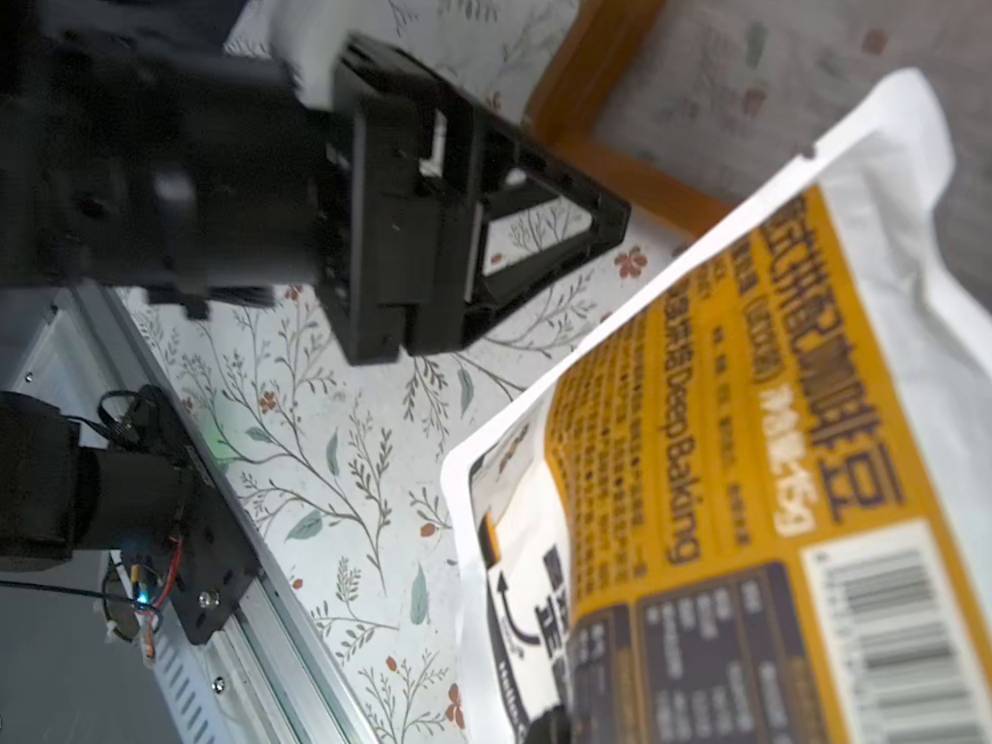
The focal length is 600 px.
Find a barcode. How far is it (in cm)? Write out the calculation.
Location: (916, 699)
Edge pixels: (840, 694), (975, 657)
Span in the image = sqrt((975 - 840)**2 + (694 - 657)**2) = 140 px
Real span ~ 1.3 cm
Depth = focal length * real span / span in the image = 600 * 1.3 / 140 = 5.6 cm
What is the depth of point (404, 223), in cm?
15.6
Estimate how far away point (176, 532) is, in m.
0.41
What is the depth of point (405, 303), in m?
0.17
